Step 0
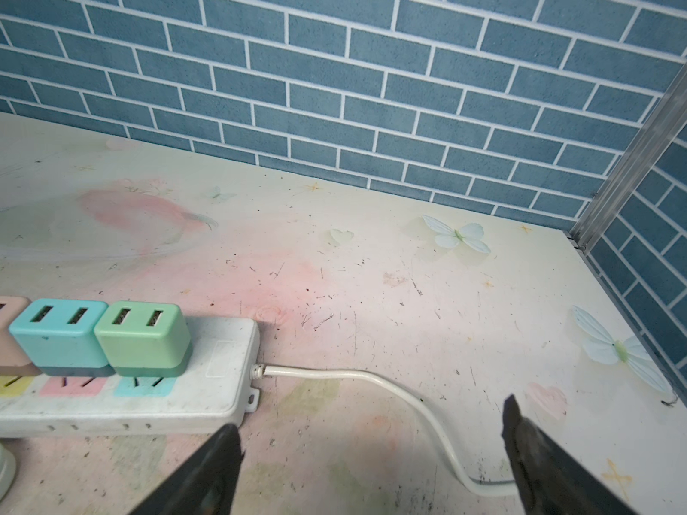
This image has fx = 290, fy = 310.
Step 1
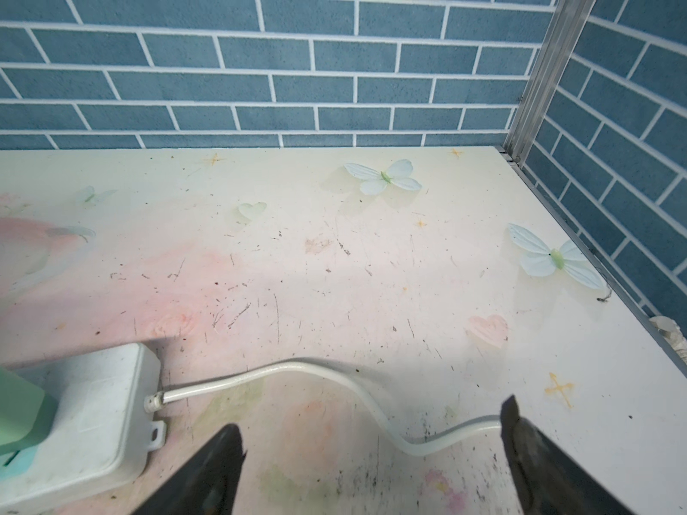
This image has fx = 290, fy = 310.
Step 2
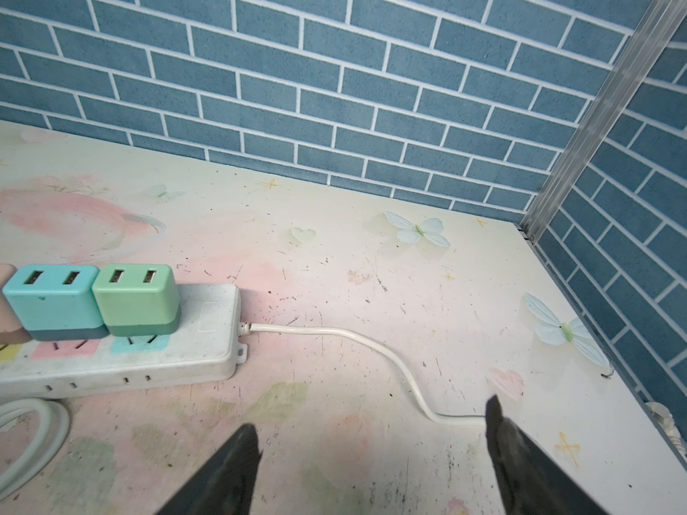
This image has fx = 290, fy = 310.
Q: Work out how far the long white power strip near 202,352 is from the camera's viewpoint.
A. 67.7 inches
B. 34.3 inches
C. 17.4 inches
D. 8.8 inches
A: D
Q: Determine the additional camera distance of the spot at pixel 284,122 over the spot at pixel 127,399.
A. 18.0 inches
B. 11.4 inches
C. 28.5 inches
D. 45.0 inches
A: B
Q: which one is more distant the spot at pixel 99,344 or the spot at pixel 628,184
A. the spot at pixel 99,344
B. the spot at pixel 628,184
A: B
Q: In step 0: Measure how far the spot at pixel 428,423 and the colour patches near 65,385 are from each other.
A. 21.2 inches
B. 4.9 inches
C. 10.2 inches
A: C
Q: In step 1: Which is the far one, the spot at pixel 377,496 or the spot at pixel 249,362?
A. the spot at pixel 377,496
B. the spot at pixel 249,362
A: B
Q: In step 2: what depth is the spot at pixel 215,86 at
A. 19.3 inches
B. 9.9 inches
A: A
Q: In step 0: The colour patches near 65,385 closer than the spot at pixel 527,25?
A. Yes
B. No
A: A
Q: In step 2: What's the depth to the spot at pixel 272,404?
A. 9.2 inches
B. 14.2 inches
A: A
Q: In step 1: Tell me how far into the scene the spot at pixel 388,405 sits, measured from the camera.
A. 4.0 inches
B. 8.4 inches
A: B
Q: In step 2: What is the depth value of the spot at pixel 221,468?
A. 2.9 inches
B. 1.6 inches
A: A
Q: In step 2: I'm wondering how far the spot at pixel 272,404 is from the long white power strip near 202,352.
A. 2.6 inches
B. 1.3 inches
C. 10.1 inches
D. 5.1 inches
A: A
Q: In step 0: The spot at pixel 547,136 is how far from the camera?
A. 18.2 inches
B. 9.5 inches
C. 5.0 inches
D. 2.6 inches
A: A
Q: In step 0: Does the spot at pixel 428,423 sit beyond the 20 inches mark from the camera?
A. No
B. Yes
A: A
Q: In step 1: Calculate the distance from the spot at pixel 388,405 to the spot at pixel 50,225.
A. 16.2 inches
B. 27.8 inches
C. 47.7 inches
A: A
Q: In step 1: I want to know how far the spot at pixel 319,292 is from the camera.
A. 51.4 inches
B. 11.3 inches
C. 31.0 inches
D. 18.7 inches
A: B
